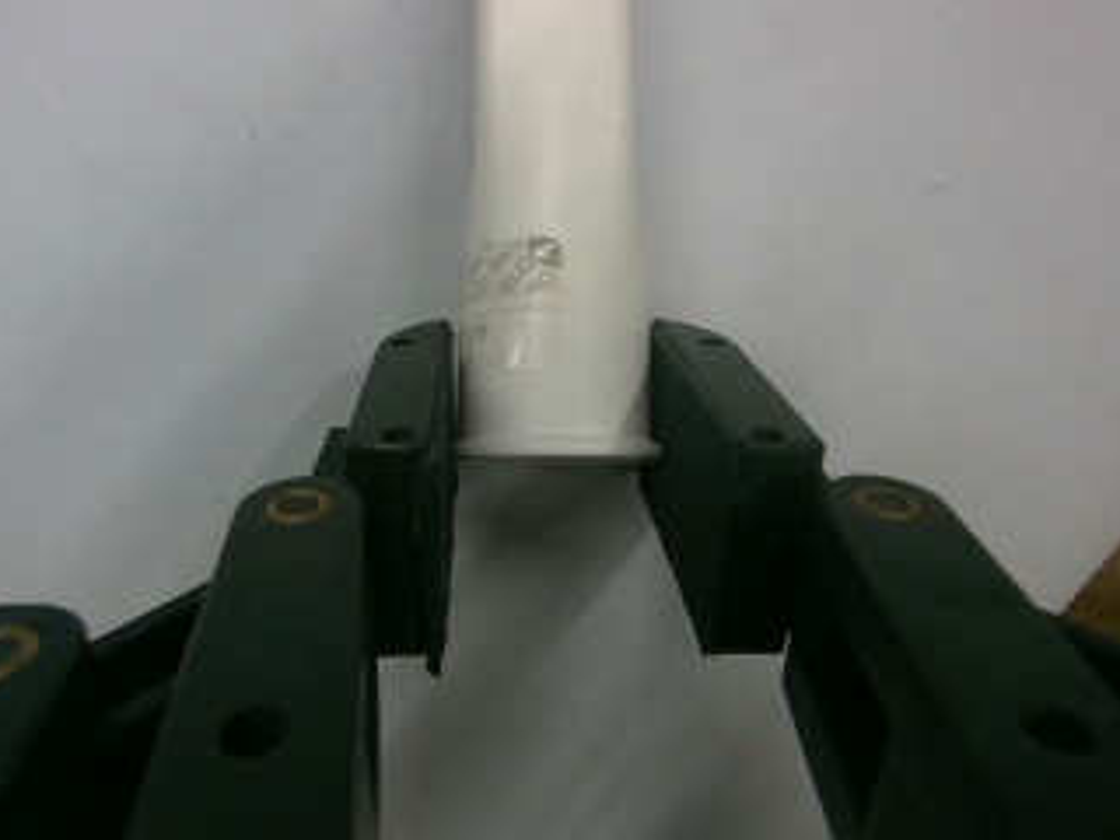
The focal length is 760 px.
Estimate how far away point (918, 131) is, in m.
0.113
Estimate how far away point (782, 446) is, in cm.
7.0
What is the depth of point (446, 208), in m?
0.112
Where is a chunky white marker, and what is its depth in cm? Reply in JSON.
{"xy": [551, 225], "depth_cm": 8.1}
